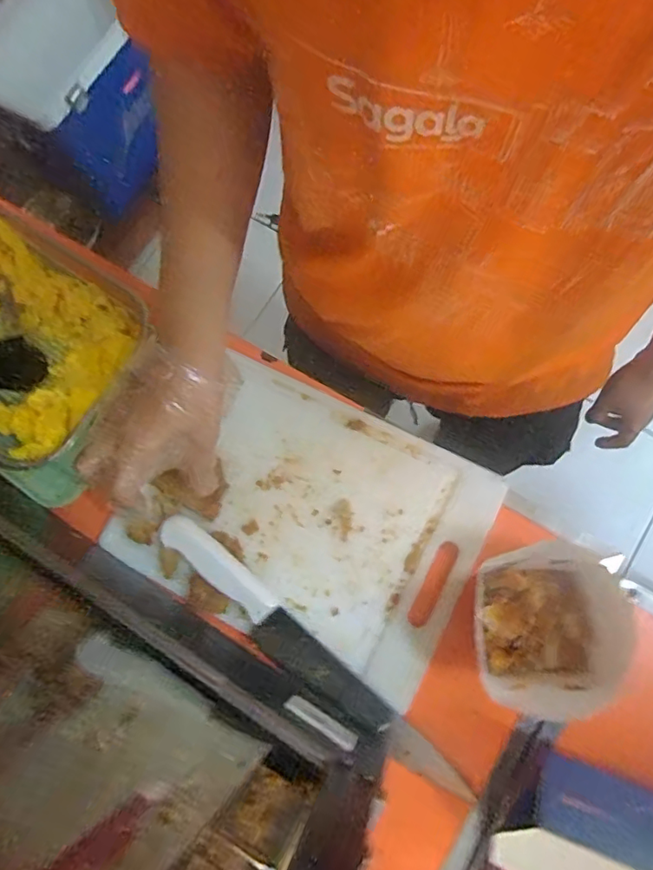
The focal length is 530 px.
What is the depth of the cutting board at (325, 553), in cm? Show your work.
Opposite edges: (109, 521), (419, 688)
Real span ~ 35.3 cm
Apparent span = sqrt((419 - 109)**2 + (688 - 521)**2) = 352 px
Distance = focal length * real span / apparent span = 530 * 35.3 / 352 = 53.2 cm
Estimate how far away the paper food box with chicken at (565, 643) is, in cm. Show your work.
Opposite edges: (554, 539), (554, 723)
Real span ~ 16.6 cm
Apparent span = 723 - 539 = 184 px
Distance = focal length * real span / apparent span = 530 * 16.6 / 184 = 47.8 cm
